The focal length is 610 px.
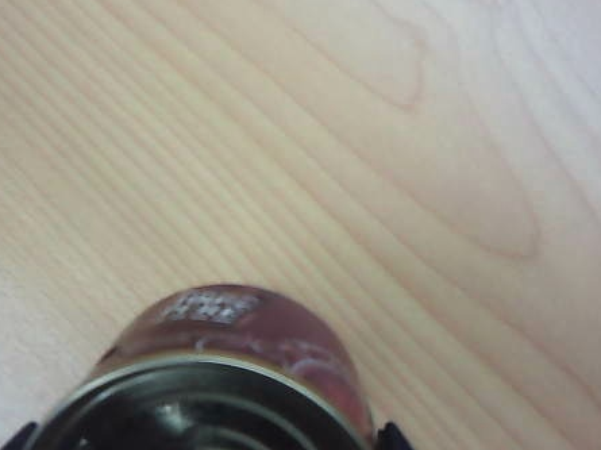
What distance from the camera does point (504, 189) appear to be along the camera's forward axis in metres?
0.17

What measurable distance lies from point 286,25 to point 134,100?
0.05 metres

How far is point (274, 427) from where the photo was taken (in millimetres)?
88

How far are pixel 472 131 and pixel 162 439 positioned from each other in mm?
117

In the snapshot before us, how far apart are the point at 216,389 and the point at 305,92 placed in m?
0.10

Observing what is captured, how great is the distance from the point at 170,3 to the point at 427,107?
75 mm

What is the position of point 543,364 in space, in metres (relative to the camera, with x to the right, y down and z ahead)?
(0.064, 0.036, 0.166)

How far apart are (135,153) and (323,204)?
0.05 m

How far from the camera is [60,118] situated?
0.534ft

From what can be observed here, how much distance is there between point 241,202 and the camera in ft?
0.54

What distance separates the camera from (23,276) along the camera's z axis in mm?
162

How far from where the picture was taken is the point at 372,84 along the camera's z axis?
16.6 centimetres

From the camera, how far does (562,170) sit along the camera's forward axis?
16.7cm

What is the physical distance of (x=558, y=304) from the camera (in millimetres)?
166

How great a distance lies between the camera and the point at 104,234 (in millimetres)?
163

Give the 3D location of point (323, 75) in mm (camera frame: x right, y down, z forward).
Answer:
(6, -40, 165)

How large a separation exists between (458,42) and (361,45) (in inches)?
1.02

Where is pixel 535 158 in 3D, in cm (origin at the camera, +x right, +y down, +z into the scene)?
(6.2, -1.8, 16.7)
